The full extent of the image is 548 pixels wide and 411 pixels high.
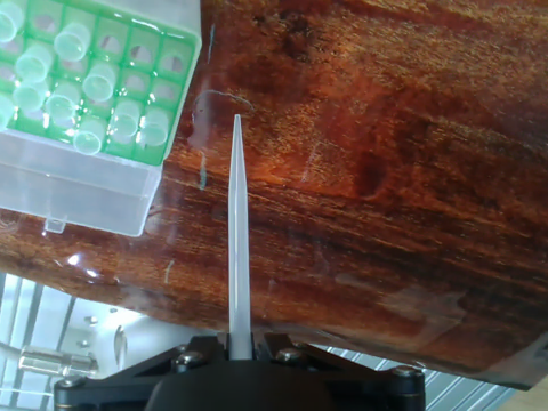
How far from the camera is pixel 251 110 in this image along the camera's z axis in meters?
0.285

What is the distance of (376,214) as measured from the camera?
1.117ft

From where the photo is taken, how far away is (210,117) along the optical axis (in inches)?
11.30

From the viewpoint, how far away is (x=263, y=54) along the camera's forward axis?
0.263 meters

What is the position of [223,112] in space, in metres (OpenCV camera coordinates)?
(-0.028, -0.052, 0.285)

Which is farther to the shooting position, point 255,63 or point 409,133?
point 409,133

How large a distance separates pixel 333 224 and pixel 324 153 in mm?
60

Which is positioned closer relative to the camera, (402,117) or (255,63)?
(255,63)

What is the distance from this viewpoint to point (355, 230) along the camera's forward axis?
0.350 metres

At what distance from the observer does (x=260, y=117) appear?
0.945 feet

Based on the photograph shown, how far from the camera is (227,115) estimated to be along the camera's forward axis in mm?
287

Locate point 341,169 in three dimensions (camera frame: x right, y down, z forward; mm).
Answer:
(41, -22, 315)

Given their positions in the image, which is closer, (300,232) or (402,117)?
(402,117)

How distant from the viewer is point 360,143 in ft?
0.991

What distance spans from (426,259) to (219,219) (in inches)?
5.85

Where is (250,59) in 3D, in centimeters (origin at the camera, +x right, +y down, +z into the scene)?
(-1.2, -7.5, 26.4)

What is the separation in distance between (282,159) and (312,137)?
2.3 cm

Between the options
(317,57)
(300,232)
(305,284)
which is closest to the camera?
(317,57)

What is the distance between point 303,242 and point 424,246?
8.3 centimetres

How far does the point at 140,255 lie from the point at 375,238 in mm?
164

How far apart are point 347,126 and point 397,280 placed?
0.471ft

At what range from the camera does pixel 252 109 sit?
28.5 cm

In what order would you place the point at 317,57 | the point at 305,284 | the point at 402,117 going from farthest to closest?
the point at 305,284 → the point at 402,117 → the point at 317,57
